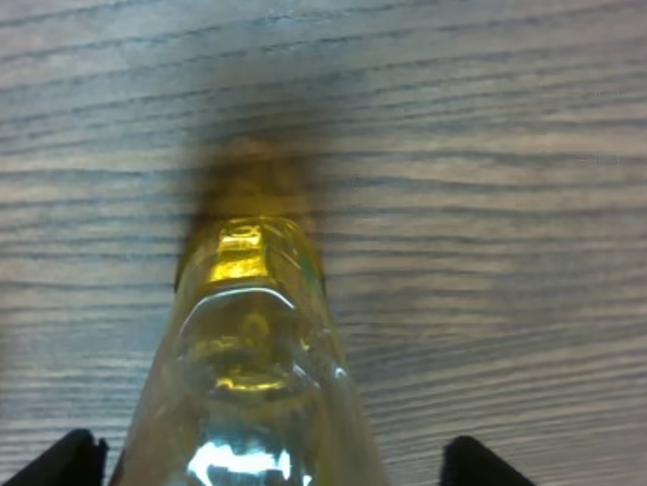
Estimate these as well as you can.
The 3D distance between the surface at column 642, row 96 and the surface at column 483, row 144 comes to 5 cm.
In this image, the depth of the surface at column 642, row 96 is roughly 18 cm.
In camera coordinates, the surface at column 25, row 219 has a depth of 16 cm.
